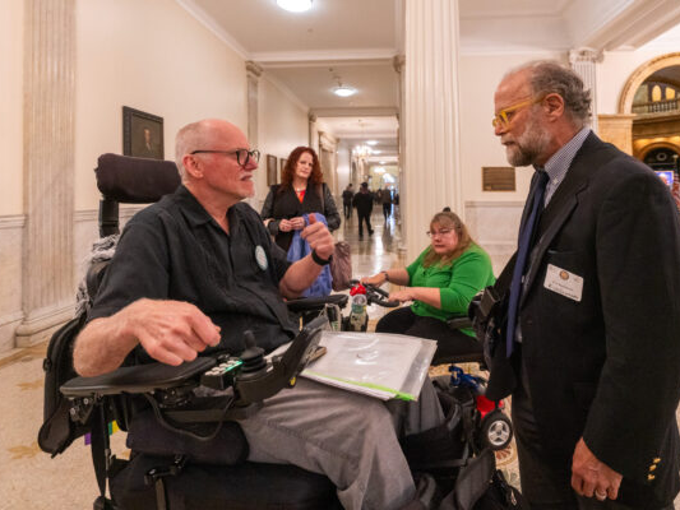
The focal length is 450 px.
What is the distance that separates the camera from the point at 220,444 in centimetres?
116

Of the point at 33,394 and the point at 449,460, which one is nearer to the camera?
the point at 449,460

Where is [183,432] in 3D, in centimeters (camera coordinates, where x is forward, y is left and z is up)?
(112, 38, -44)

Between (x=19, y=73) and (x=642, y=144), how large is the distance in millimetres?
21422

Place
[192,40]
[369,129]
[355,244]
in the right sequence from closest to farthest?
[192,40] < [355,244] < [369,129]

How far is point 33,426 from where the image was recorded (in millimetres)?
2565

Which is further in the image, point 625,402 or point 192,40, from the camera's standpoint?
point 192,40

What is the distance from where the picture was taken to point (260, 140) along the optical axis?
10.7m

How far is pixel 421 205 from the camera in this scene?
4.36 meters

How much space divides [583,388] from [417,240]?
3.31 m

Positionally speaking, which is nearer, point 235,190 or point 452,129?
point 235,190

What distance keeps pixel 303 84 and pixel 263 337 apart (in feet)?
42.0

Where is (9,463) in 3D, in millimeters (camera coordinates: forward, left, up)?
(2189, 1582, -999)

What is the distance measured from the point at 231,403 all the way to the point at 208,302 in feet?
1.56

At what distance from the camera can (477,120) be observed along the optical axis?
31.3ft

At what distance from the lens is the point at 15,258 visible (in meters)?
4.10

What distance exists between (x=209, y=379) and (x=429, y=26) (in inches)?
180

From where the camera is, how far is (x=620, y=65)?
32.3ft

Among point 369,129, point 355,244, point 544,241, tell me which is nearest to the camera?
point 544,241

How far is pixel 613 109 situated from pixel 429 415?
35.3 ft

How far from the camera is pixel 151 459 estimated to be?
120cm

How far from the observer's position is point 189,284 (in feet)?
4.86

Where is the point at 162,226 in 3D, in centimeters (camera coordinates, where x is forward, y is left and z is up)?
(148, 58, 9)
